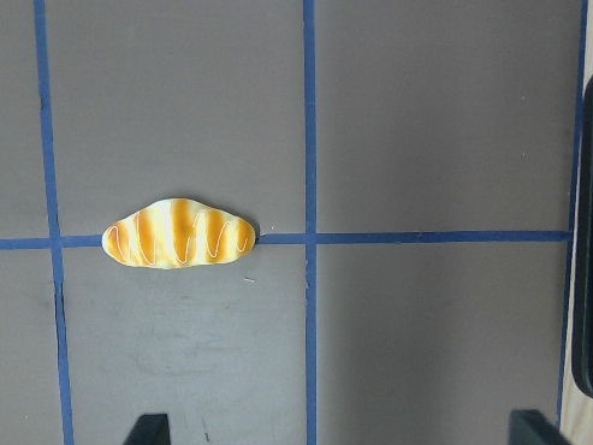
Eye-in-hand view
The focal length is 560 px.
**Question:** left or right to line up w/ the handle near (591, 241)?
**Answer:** Going by the photo, right.

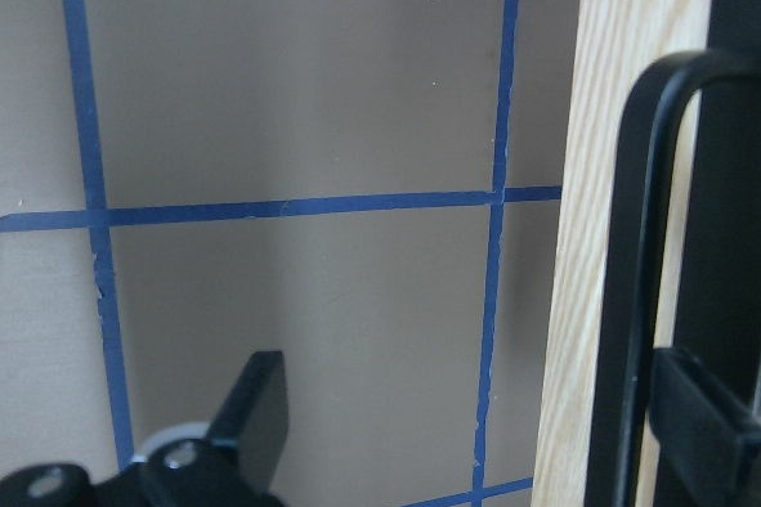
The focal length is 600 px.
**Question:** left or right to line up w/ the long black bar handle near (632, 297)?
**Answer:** Going by the photo, right.

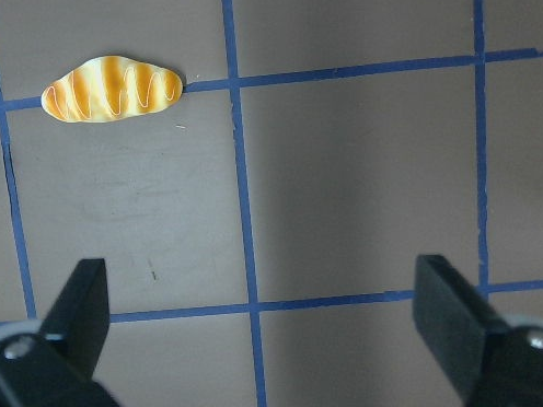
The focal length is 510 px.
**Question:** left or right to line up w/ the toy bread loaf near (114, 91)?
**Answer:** Going by the photo, left.

